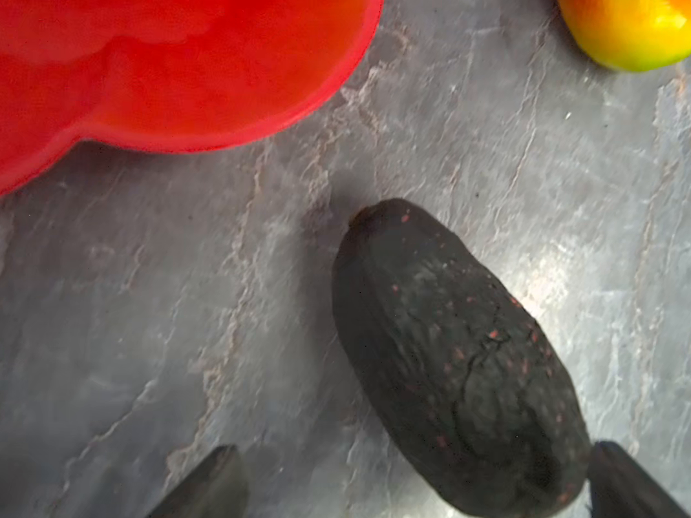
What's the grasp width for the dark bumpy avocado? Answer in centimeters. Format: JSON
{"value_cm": 4.8}
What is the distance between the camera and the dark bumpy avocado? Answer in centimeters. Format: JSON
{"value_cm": 10.4}
